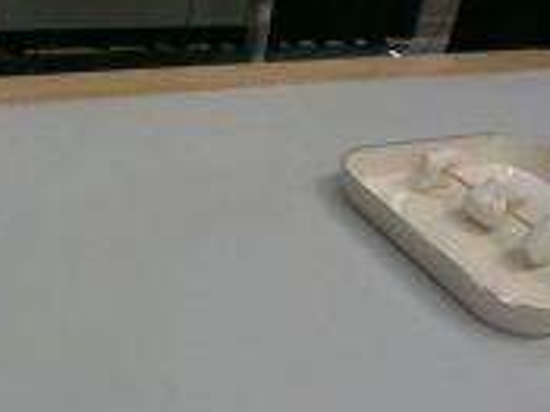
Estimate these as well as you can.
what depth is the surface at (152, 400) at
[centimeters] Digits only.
23.0

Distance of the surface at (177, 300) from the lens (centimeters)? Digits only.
28.1

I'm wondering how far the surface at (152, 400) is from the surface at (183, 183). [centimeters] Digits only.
15.8

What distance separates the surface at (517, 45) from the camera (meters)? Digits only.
1.500

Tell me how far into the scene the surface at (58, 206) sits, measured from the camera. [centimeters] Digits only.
32.9

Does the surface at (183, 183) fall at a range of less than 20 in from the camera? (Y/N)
Y.

